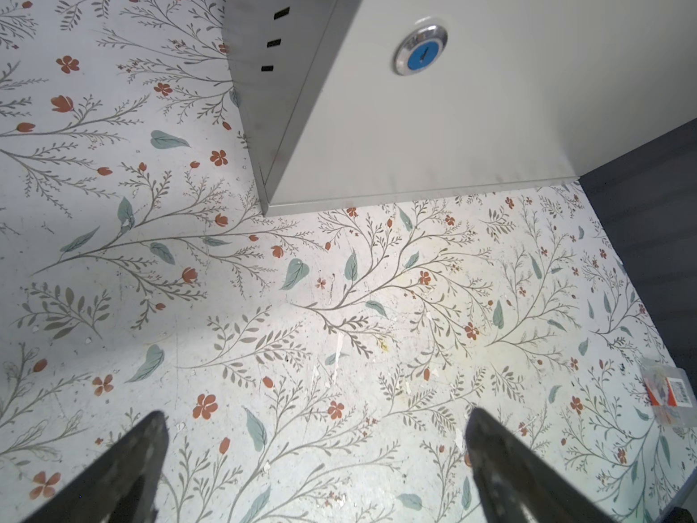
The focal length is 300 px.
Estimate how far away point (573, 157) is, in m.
0.389
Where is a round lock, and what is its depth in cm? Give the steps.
Location: (420, 49)
Edges: (407, 36), (432, 62)
Apparent span = sqrt((432 - 407)^2 + (62 - 36)^2) = 36 px
Actual span ≈ 1.9 cm
Depth = focal length * actual span / apparent span = 300 * 1.9 / 36 = 15.8 cm
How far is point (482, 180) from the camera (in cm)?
37.3
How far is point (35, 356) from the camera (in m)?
0.194
